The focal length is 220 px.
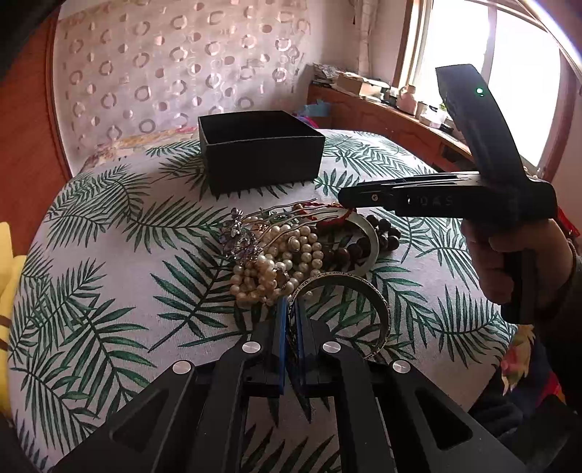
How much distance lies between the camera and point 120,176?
0.239 metres

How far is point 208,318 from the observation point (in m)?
0.133

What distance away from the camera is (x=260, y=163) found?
215mm

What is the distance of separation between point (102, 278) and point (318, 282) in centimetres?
17.3

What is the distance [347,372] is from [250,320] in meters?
0.084

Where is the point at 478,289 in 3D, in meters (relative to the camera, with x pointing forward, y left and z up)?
(0.173, -0.201, -0.045)

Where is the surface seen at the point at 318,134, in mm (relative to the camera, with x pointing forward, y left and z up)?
(229, -31, 128)

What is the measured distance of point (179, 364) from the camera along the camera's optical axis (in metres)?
0.066

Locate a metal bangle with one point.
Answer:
(367, 295)

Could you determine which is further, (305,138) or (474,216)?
(305,138)

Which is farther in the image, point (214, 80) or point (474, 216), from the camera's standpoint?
point (214, 80)

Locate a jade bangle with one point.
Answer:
[369,251]

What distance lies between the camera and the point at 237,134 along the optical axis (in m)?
0.285

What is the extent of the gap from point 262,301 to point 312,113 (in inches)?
75.92

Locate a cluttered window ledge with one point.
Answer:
(400, 106)

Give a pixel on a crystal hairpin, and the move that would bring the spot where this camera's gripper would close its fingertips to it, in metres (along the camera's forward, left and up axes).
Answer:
(240, 240), offset (0.028, 0.036, 0.040)

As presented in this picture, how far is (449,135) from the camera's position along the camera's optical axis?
1076 mm

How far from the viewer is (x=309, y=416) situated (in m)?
0.098

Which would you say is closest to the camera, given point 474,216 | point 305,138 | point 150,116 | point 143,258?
point 474,216

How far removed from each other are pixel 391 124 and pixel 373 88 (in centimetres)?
46.0

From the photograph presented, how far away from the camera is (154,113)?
1.423 m
